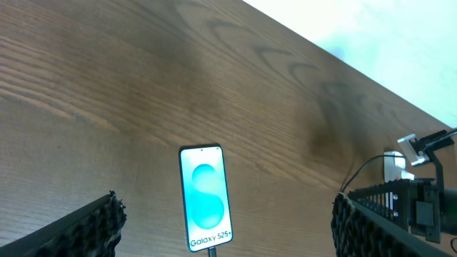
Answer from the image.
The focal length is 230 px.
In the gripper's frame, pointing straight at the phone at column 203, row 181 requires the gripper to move down.
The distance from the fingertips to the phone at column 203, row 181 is 28.6 centimeters.
